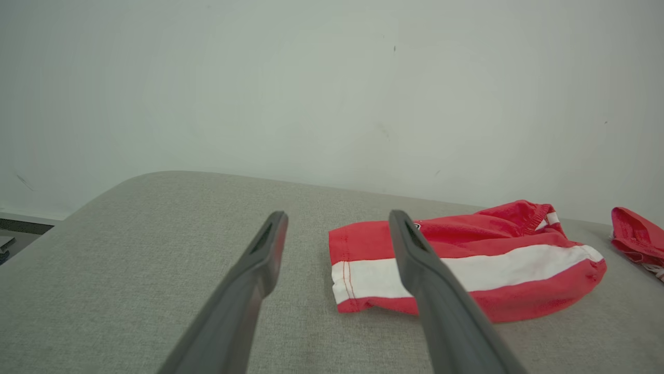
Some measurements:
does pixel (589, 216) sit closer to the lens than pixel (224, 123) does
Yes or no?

no

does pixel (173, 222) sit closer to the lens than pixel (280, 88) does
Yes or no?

yes

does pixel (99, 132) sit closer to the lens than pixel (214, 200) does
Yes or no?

no

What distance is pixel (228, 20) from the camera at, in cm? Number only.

47.4

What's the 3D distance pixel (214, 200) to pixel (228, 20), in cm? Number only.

34.9

